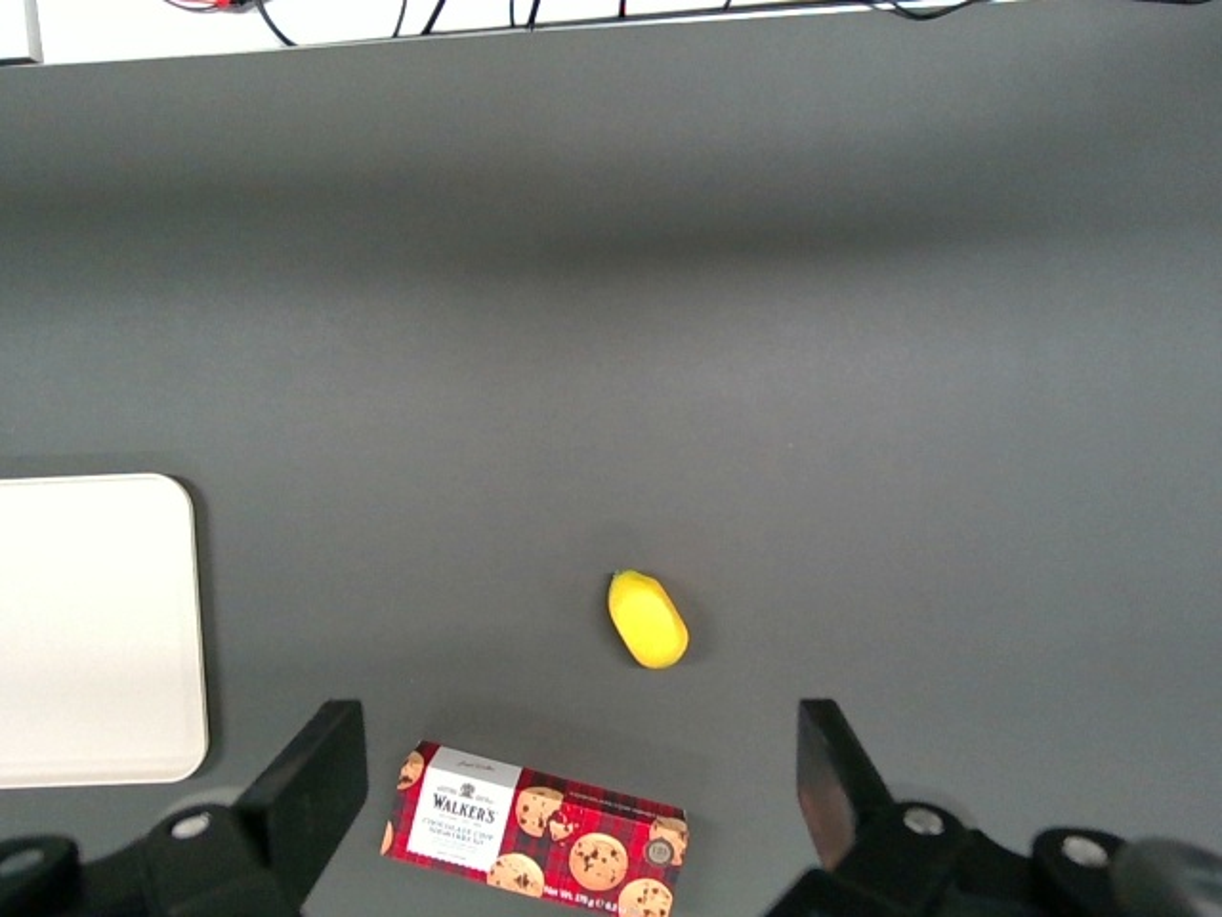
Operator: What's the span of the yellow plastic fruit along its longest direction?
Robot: 0.079 m
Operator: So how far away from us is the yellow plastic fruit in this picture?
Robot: 0.562 m
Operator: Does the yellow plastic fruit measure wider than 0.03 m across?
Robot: yes
